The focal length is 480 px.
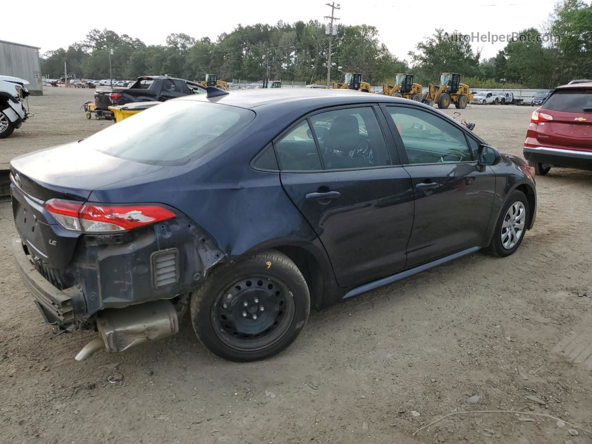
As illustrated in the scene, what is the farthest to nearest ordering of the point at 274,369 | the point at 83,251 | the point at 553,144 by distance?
the point at 553,144, the point at 274,369, the point at 83,251

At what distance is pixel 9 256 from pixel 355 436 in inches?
149

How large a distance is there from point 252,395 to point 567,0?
81689mm

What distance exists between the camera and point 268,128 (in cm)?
287

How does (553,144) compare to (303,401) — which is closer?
(303,401)

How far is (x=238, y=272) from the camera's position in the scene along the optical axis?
8.73 ft

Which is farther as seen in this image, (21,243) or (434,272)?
(434,272)

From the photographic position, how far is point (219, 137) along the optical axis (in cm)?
281

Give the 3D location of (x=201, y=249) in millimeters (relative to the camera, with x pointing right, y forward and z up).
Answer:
(-497, 2502, -145)

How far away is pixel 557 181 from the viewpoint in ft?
28.1

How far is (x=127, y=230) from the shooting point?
2.33m

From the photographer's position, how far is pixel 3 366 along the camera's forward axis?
2826 millimetres

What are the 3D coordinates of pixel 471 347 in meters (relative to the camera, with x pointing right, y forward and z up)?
(1.16, 3.16, -0.83)

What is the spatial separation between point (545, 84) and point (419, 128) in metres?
73.1

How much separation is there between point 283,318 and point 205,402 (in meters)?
0.67

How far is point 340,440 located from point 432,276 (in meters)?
2.26

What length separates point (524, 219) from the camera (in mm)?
4742

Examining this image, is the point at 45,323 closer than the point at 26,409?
No

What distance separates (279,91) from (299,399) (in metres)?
2.21

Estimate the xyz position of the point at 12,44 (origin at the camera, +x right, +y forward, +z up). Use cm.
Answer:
(-2212, 3709, 1386)

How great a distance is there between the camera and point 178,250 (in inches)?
96.5

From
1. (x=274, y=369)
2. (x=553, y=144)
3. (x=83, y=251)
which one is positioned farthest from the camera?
(x=553, y=144)

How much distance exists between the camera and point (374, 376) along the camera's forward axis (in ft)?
9.31
